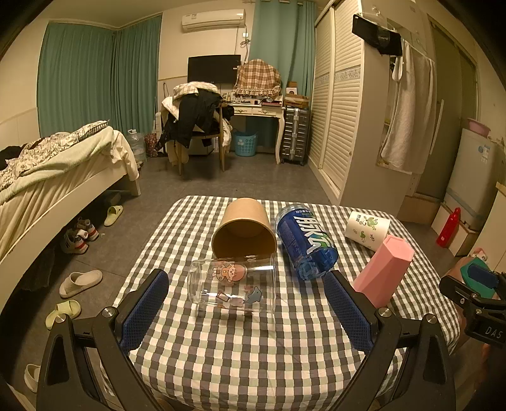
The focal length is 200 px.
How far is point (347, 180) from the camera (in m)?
1.227
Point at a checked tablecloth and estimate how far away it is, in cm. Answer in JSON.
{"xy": [253, 348], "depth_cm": 17.9}
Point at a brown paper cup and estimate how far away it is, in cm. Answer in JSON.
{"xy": [243, 227], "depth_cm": 30.6}
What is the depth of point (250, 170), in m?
2.107
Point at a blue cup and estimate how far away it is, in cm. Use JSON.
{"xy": [305, 242], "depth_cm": 24.7}
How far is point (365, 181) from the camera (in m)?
1.206
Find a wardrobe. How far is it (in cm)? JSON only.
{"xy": [342, 110], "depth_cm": 136.0}
